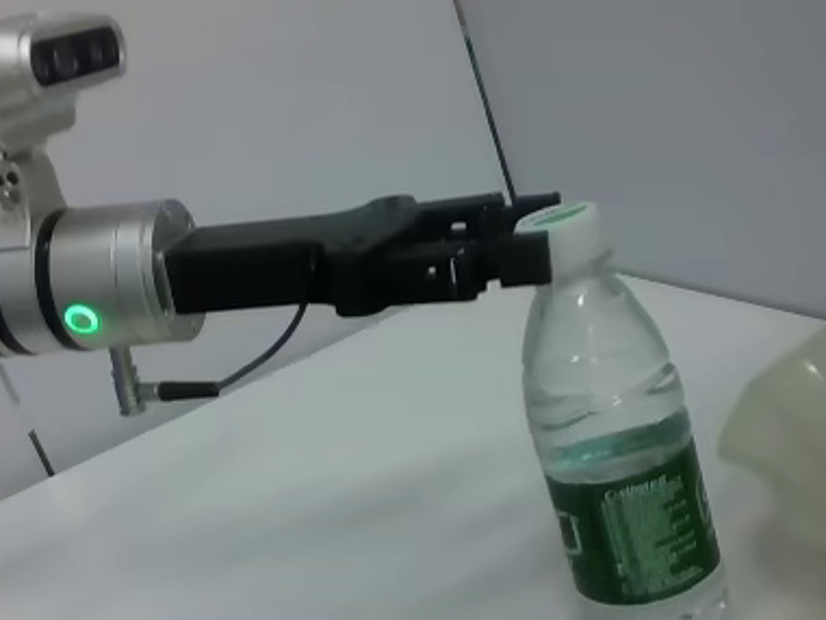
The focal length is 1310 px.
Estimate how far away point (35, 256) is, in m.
0.509
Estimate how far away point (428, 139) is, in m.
0.981
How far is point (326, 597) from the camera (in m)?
0.649
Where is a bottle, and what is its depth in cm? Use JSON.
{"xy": [625, 462], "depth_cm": 49.2}
